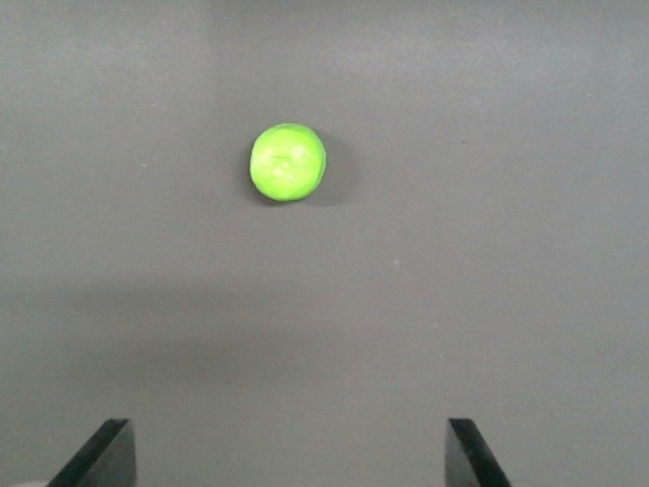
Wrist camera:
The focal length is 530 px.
<question>depth from camera for the apple
Report lengths in centimetres. Answer in JSON.</question>
<answer>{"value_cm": 47.9}</answer>
